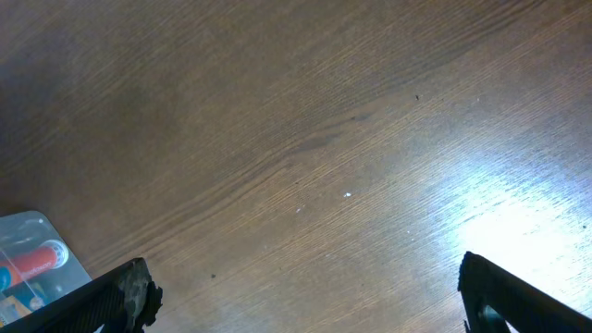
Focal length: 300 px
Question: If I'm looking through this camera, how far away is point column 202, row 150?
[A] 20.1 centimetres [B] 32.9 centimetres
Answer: B

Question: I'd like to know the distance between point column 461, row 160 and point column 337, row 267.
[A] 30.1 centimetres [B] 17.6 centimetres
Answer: B

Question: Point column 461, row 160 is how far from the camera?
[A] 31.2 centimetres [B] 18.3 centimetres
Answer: A

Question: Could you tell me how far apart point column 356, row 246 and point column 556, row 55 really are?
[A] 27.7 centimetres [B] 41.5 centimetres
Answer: A

